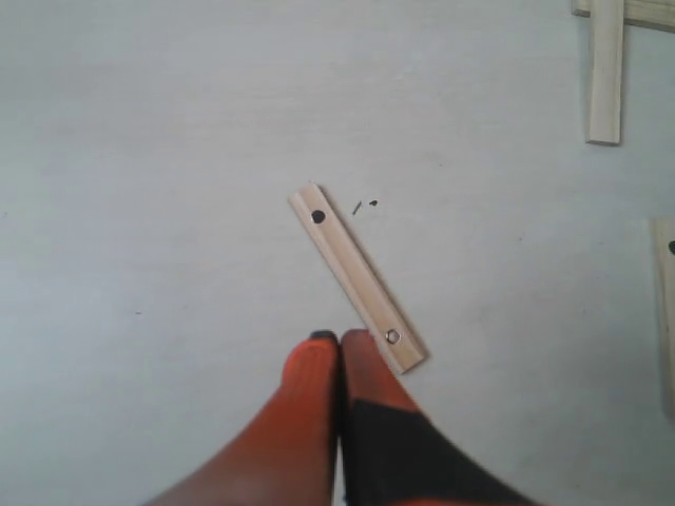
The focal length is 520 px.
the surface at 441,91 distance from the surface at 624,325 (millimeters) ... 168
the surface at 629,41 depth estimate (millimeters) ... 330
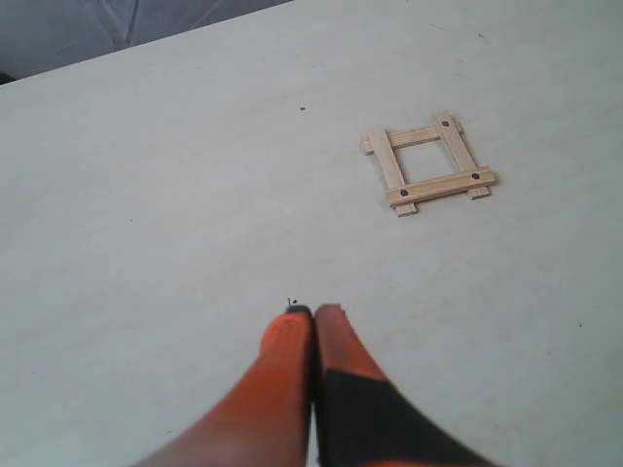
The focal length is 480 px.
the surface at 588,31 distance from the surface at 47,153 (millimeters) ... 665
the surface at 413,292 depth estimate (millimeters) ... 419
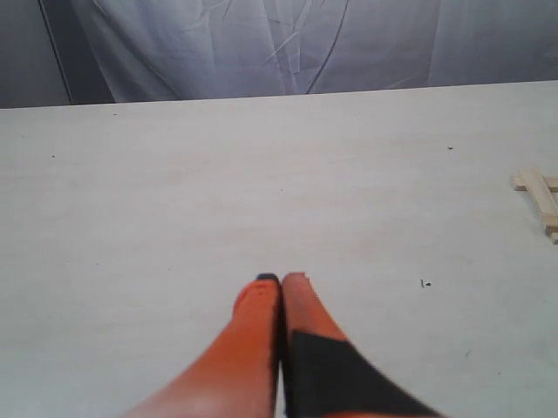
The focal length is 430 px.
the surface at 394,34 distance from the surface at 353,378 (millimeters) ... 785
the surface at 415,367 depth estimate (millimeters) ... 288
